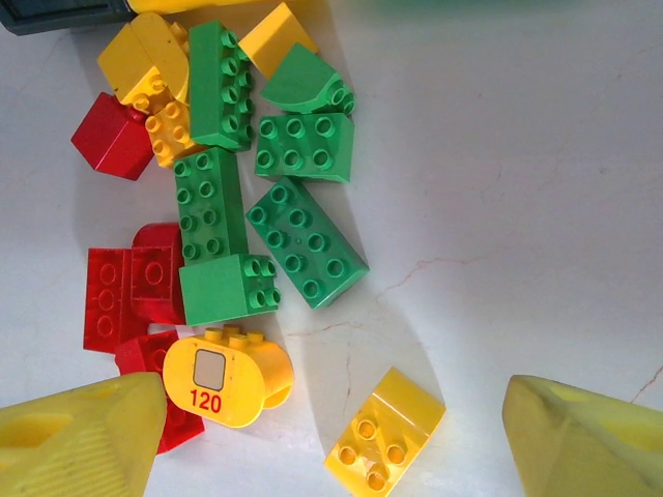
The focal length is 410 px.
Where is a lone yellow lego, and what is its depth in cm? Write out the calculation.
Position in the image: (386, 430)
Opposite edges: (355, 417), (413, 459)
Apparent size = √((413 − 355)² + (459 − 417)²) = 72 px
Physical size ≈ 3.0 cm
Depth = focal length × physical size / apparent size = 410 × 3.0 / 72 = 17.1 cm
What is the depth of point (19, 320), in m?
0.310
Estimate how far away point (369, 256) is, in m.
0.211
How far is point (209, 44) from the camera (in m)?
0.217
